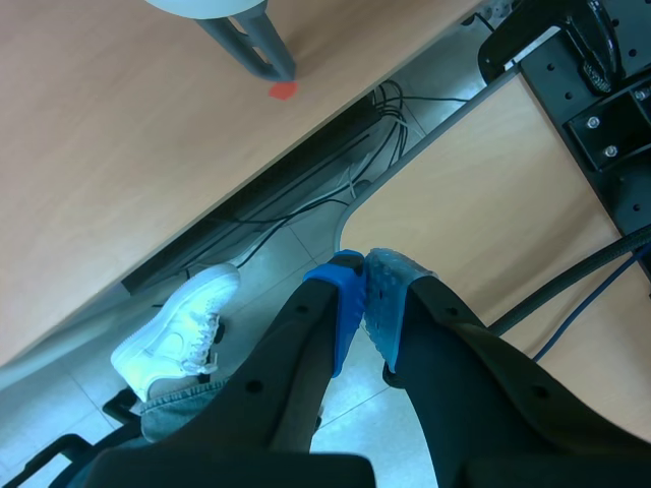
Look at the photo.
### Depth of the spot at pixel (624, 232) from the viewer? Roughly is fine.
Depth: 14 inches.

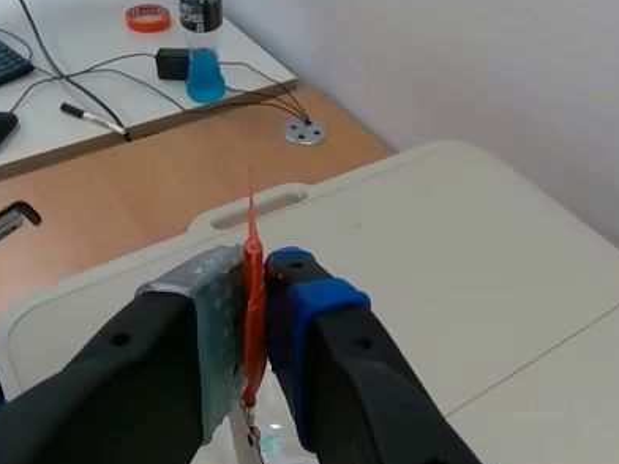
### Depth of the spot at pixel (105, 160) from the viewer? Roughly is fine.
Depth: 40 inches.

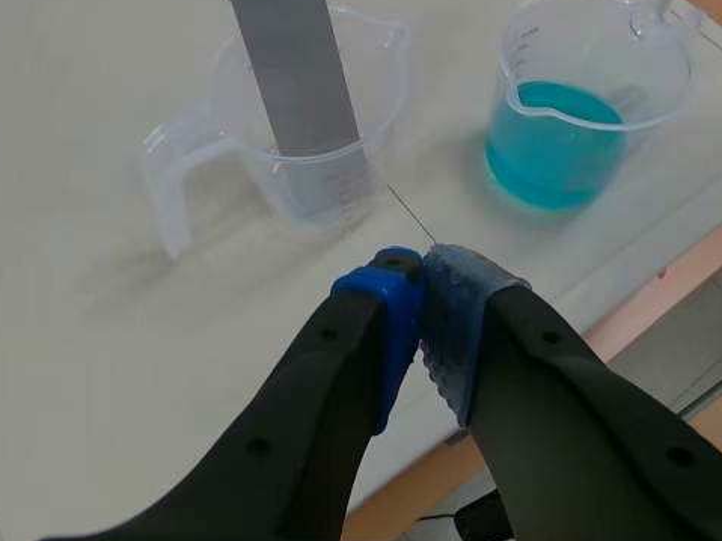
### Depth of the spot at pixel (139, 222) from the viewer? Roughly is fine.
Depth: 13 inches.

